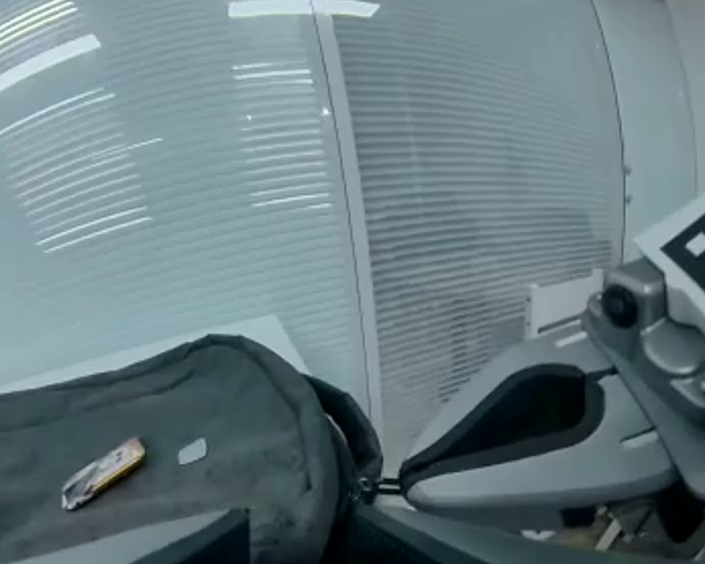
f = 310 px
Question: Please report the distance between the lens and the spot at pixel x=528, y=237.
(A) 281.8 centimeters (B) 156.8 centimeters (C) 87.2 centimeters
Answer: (C)

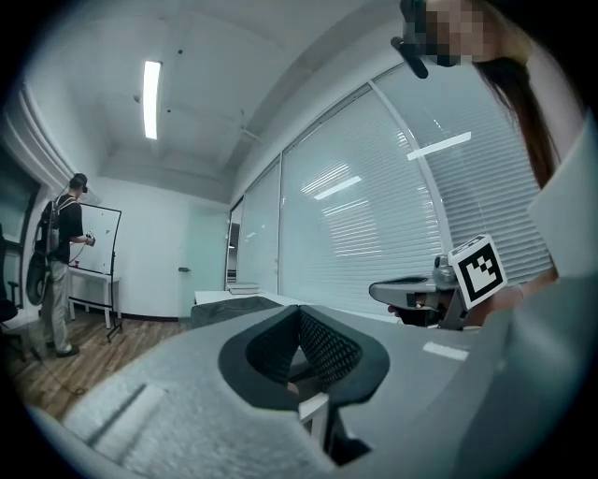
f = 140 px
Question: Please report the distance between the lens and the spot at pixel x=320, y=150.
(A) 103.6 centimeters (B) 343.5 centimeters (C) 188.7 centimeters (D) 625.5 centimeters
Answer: (A)

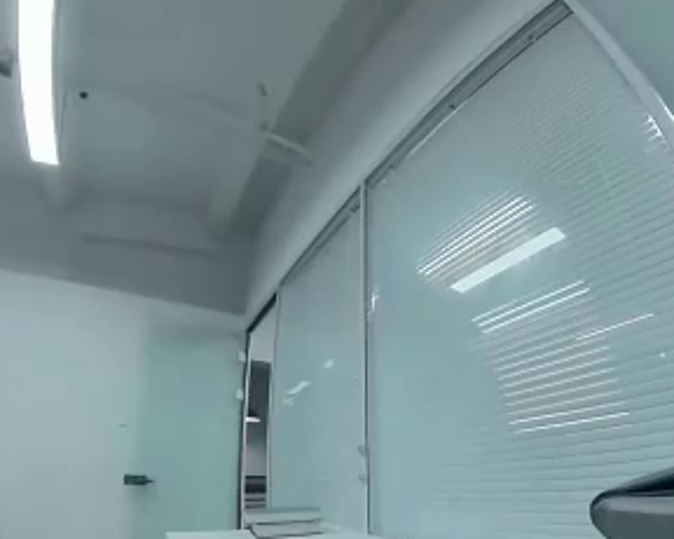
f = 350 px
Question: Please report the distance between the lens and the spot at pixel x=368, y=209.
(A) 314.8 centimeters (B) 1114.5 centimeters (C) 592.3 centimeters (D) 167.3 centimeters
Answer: (D)

